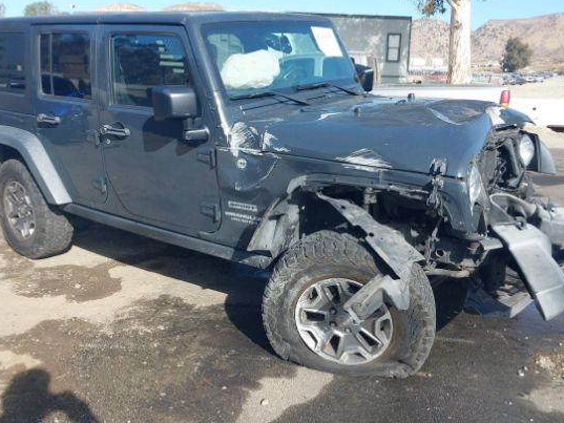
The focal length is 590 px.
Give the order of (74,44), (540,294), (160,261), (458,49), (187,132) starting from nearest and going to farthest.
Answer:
(540,294), (187,132), (74,44), (160,261), (458,49)

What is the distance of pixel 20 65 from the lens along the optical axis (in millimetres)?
4845

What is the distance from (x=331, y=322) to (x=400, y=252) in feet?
1.91

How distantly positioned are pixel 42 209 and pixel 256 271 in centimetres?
190

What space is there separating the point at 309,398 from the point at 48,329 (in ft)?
6.26

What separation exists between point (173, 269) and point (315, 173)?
227cm

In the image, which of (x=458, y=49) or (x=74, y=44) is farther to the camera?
(x=458, y=49)

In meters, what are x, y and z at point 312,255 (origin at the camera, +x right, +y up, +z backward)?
(0.17, -0.24, -3.28)

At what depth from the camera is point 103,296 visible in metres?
4.55

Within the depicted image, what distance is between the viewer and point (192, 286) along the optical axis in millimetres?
4747

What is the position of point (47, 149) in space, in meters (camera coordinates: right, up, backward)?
(-1.89, 0.50, -4.76)

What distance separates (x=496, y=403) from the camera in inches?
124

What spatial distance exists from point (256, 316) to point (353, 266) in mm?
1225

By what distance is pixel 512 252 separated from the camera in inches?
122

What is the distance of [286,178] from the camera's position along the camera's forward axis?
133 inches

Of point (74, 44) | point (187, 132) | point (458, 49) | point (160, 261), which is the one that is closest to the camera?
point (187, 132)

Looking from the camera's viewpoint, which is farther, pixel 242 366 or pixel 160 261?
pixel 160 261

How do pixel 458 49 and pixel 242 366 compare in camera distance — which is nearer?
pixel 242 366

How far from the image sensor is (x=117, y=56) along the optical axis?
4096 mm

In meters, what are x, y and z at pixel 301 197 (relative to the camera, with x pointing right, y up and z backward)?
(0.12, 0.08, -3.43)

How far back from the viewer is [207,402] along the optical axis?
3.17 meters

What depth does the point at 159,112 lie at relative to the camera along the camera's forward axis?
11.3ft

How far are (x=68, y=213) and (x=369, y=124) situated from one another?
3023 mm
